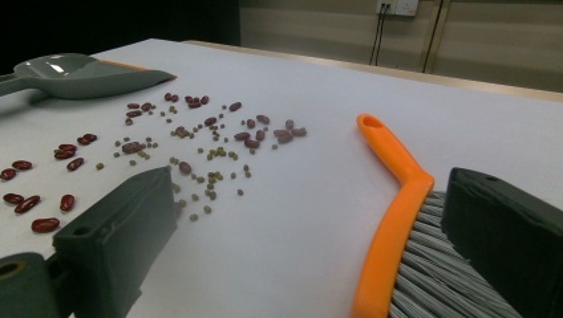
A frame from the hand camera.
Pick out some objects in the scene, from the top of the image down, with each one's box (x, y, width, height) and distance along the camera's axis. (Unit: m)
red kidney bean: [234, 132, 17, 8]; 0.267 m
red kidney bean: [244, 139, 16, 9]; 0.257 m
red kidney bean: [122, 142, 20, 12]; 0.258 m
red kidney bean: [54, 150, 22, 9]; 0.252 m
red kidney bean: [66, 158, 18, 13]; 0.236 m
red kidney bean: [12, 160, 20, 10]; 0.239 m
red kidney bean: [178, 162, 13, 13]; 0.228 m
red kidney bean: [15, 195, 25, 18]; 0.202 m
red kidney bean: [60, 195, 16, 17]; 0.198 m
red kidney bean: [31, 217, 29, 16]; 0.181 m

